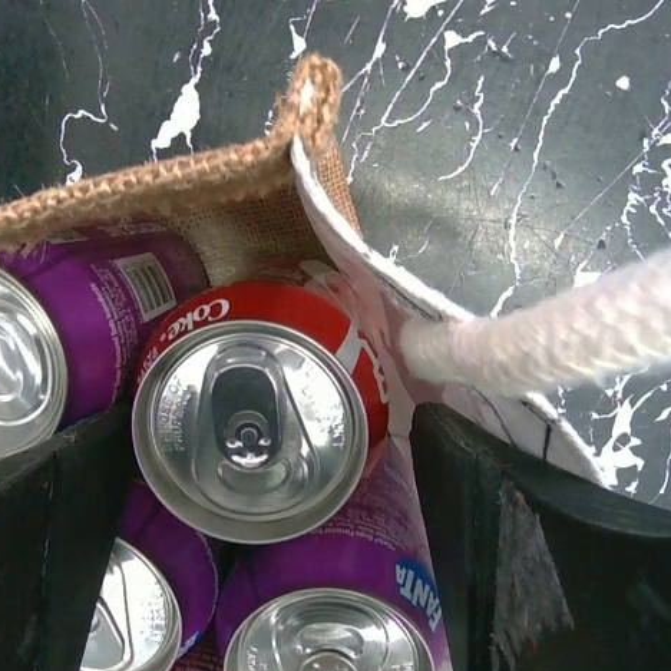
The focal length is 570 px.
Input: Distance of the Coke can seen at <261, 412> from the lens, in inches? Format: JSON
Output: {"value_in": 5.1}
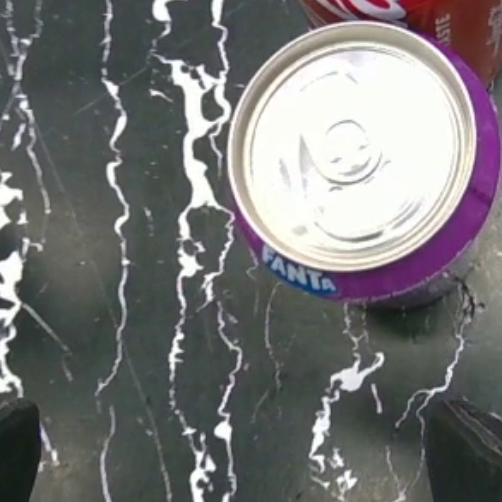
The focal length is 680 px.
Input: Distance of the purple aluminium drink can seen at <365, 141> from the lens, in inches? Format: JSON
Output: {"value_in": 5.7}
